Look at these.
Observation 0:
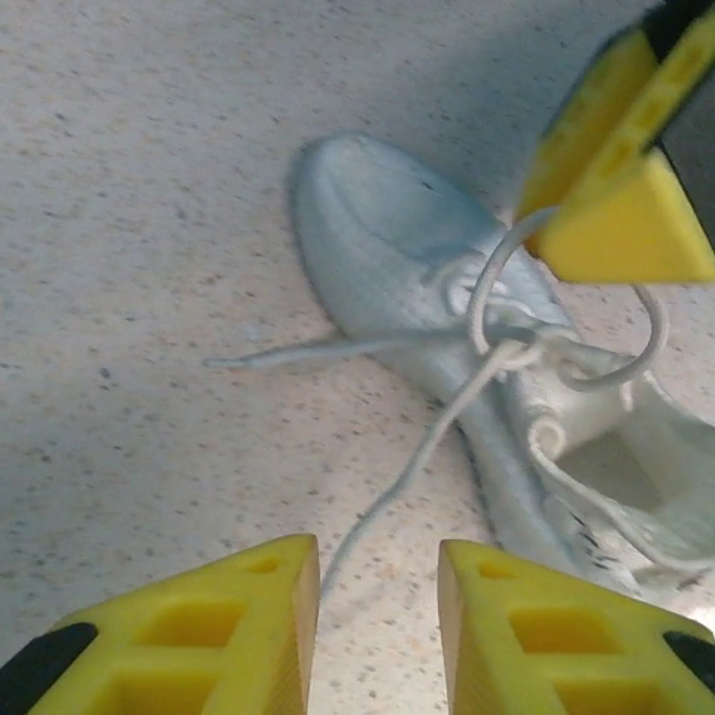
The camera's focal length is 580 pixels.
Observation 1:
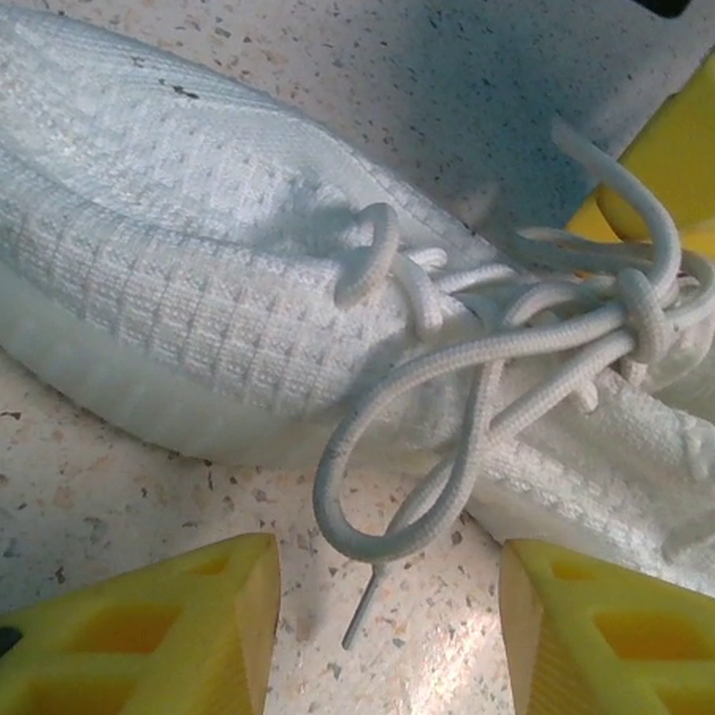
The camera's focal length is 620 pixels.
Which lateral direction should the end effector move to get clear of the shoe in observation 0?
left

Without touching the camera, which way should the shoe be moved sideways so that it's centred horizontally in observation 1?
right

